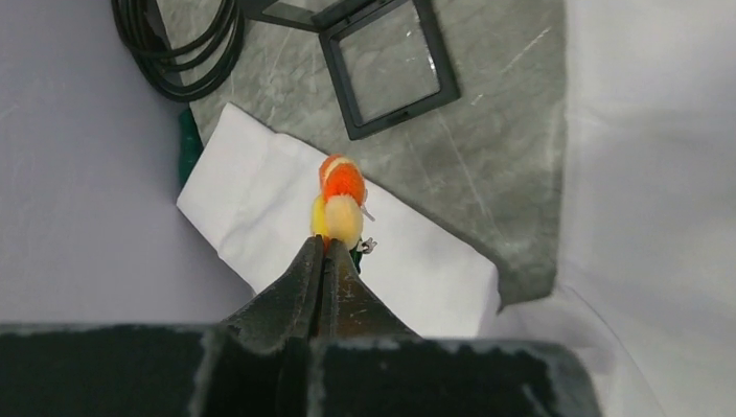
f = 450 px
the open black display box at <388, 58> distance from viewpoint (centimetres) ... 25.8
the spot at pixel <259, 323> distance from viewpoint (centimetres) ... 7.8
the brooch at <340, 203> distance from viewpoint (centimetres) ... 14.4
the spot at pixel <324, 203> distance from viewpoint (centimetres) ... 14.9
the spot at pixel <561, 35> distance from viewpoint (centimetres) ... 21.4
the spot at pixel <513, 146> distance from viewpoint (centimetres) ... 23.3
